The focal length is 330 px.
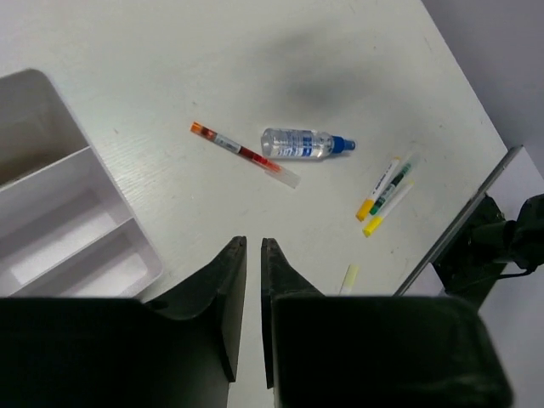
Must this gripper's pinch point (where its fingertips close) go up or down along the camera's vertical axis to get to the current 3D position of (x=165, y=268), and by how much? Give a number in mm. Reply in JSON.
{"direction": "down", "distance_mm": 43}

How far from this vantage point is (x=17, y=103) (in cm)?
19.9

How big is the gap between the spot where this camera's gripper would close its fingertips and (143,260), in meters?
0.201

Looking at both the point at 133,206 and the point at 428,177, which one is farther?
the point at 428,177

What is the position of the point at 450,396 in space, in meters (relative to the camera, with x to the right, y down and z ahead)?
(0.016, 0.017, 0.029)

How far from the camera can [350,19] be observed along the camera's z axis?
0.516 m

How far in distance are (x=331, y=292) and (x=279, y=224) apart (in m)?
0.107

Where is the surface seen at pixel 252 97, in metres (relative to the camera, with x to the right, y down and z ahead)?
(-0.016, -0.135, 0.408)

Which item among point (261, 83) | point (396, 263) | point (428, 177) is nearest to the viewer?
point (261, 83)

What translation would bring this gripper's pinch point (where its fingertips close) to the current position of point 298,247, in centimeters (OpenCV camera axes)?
(4.5, 3.1, 24.7)

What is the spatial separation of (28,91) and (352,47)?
0.448 metres

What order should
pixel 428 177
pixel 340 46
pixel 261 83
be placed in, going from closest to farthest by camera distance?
1. pixel 261 83
2. pixel 340 46
3. pixel 428 177

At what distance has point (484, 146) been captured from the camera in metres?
0.615

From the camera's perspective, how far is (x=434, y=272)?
486mm

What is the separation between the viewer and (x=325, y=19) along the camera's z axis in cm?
49.1

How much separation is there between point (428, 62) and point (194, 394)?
0.671 m

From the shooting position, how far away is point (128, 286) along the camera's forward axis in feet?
1.007

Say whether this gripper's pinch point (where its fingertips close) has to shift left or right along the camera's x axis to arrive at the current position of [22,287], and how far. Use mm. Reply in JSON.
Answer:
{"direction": "left", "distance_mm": 144}

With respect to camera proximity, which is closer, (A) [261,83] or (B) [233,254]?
(B) [233,254]

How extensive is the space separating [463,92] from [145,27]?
1.848 ft

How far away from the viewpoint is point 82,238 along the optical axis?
297 millimetres

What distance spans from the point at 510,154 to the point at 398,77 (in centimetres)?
31.5

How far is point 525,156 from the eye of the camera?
667mm

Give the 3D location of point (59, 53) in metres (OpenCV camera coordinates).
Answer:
(-0.199, -0.148, 0.319)

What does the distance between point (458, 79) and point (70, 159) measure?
669 millimetres

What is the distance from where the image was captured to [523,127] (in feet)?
2.134
